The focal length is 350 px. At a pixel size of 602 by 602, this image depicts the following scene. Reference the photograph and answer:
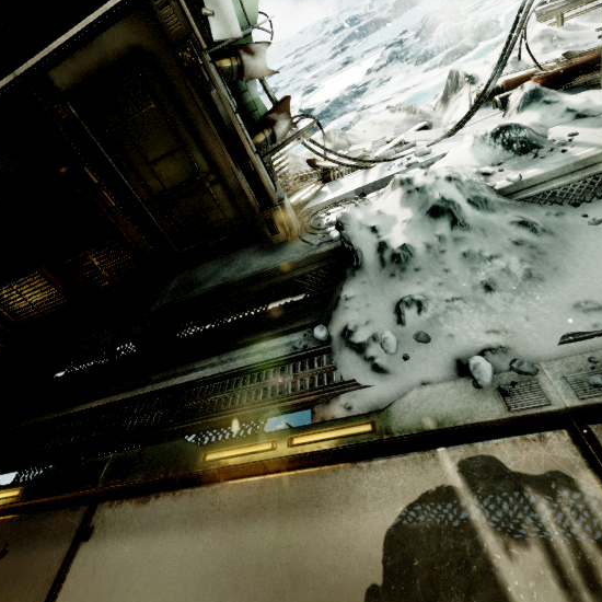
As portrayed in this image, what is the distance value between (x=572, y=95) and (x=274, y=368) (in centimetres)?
414

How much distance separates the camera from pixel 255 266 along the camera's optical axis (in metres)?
4.04

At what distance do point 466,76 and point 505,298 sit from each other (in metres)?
5.38

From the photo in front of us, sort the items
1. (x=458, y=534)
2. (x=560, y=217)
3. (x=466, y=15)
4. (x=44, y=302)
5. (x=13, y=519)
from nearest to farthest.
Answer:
(x=458, y=534) < (x=560, y=217) < (x=13, y=519) < (x=44, y=302) < (x=466, y=15)

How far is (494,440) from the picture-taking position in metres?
2.17

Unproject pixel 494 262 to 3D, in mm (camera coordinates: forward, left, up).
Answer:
(2886, -1532, 319)

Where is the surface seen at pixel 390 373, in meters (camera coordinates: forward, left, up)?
(2.72, -0.66, -0.54)

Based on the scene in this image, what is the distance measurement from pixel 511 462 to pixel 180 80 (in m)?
4.23

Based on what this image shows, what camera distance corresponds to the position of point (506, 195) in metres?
3.21

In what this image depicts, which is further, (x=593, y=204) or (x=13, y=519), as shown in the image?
(x=13, y=519)

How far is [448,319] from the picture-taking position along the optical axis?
279 cm

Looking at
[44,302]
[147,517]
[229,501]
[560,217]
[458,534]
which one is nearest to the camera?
[458,534]

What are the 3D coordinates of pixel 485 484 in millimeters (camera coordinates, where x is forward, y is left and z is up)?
(2026, -998, -995)

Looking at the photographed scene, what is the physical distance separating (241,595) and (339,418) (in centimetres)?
118

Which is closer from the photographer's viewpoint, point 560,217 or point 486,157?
point 560,217

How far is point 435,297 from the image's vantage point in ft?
9.52

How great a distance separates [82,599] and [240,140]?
4103 mm

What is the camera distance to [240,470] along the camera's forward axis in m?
2.69

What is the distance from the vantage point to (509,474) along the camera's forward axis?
2017 mm

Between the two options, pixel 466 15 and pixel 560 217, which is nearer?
pixel 560 217

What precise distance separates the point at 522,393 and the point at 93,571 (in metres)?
3.20

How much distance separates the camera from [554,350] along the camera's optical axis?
2.38 m

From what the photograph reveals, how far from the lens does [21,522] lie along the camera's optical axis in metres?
3.19
